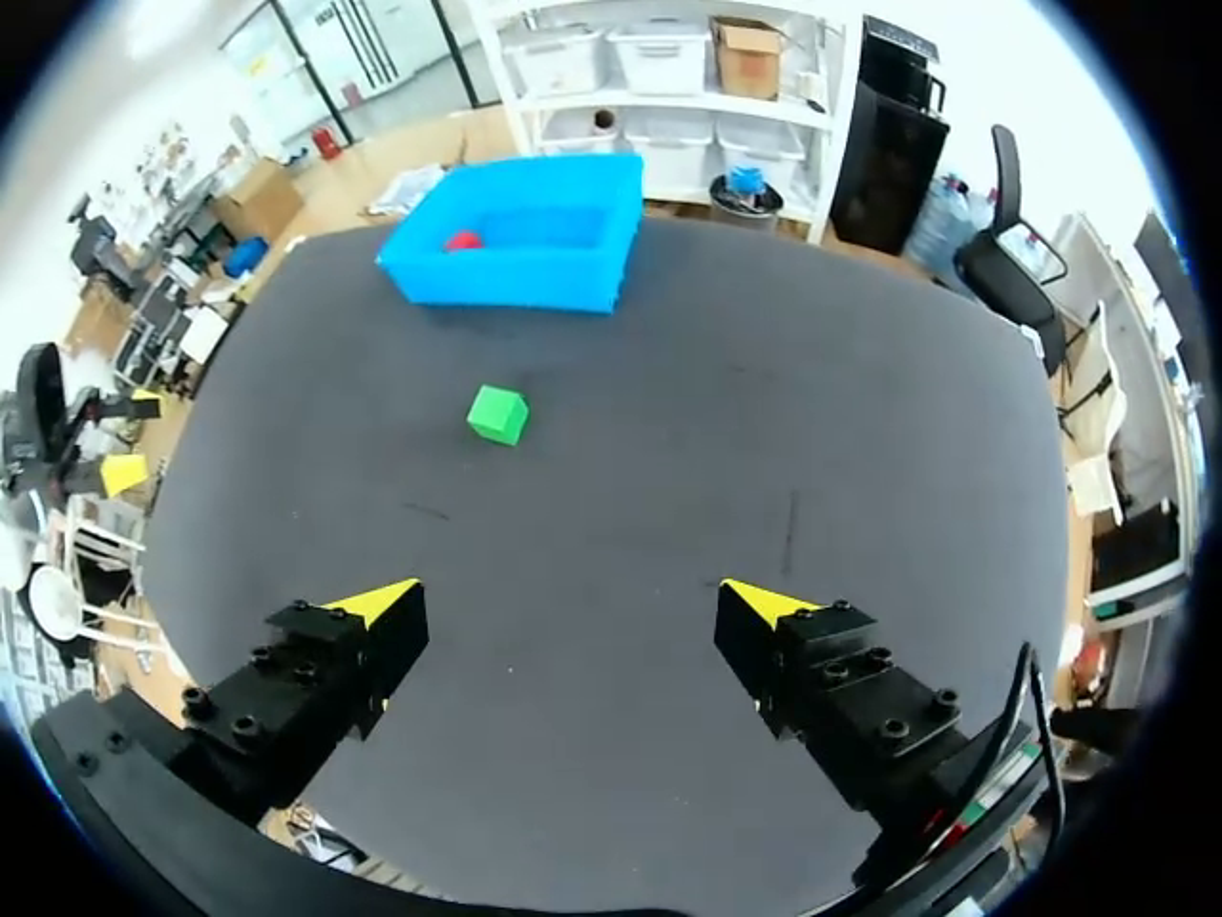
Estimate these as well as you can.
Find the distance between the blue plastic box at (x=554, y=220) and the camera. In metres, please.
0.389 metres
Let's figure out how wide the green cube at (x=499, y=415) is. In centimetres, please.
4.0 centimetres
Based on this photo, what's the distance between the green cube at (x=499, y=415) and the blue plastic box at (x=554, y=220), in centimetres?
25.3 centimetres
